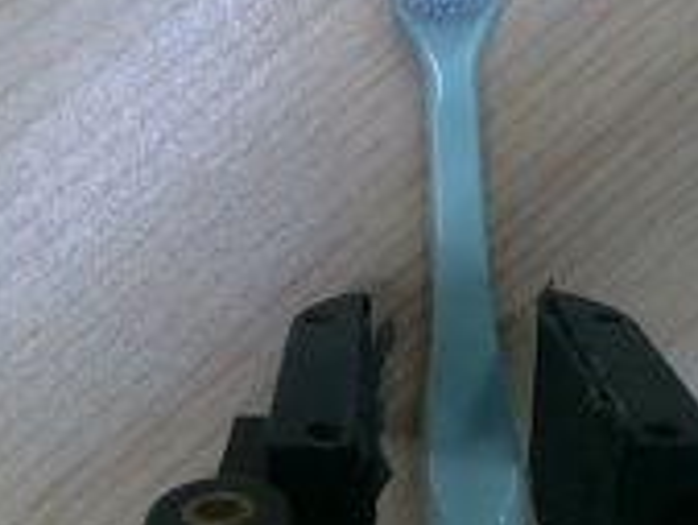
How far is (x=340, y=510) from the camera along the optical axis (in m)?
0.073

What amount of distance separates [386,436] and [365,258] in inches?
0.94

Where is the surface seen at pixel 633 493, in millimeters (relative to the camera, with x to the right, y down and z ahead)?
(23, 19, 71)

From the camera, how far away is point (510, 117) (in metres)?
0.109

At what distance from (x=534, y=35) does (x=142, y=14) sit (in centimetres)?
4.6

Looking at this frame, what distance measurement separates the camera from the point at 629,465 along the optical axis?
0.232 ft

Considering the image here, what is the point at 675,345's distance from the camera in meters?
0.113

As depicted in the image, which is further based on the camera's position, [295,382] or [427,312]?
[427,312]

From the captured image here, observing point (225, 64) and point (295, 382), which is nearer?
point (295, 382)

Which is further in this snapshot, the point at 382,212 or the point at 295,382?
the point at 382,212

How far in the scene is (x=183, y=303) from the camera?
114mm

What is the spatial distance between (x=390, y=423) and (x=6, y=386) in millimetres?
50

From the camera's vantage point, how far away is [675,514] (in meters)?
0.072

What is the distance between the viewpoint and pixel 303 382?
80mm

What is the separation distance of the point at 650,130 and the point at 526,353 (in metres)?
0.031

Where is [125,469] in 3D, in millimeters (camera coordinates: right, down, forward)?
(-30, 28, 118)

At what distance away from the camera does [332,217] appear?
111 millimetres
